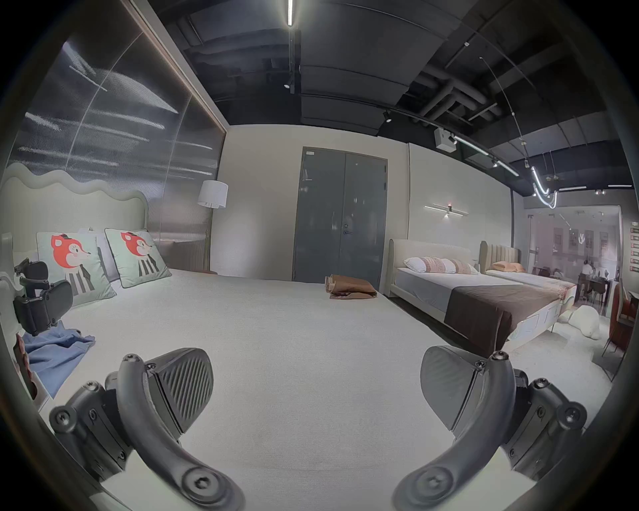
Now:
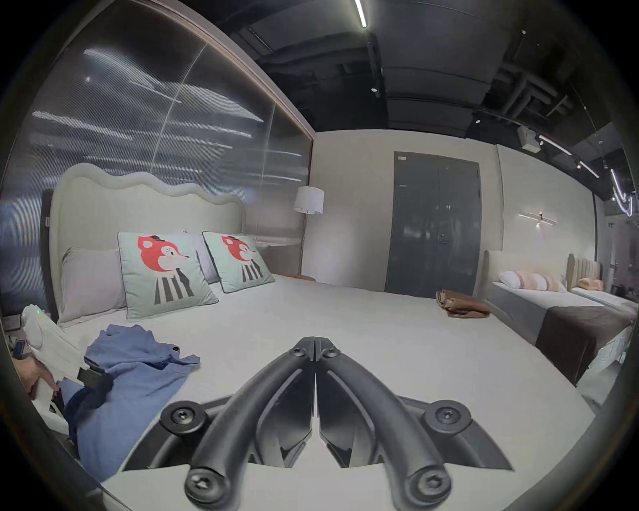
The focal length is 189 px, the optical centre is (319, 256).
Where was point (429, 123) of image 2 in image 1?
[342, 121]
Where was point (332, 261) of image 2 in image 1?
[239, 255]
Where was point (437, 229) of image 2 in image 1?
[341, 220]
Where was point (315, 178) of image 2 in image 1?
[223, 172]
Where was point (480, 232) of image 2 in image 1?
[384, 223]
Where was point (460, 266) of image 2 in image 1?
[365, 254]
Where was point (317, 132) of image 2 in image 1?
[230, 125]
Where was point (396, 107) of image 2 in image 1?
[310, 104]
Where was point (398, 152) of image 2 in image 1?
[307, 148]
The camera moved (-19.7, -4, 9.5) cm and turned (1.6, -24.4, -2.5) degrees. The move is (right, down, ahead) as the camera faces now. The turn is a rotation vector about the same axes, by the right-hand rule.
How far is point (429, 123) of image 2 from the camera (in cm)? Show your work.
Match in image 1: (342, 121)
Lens distortion: too large to triangulate
Estimated depth ~ 215.7 cm
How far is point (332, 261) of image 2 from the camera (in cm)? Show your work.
Match in image 1: (239, 255)
Lens distortion: small
Corrected for the turn = (239, 255) rotated by (-1.6, 24.4, 2.5) degrees = (324, 259)
Shift in x = 324 - 332 = -8 px, too small to triangulate
Estimated depth ~ 300.1 cm
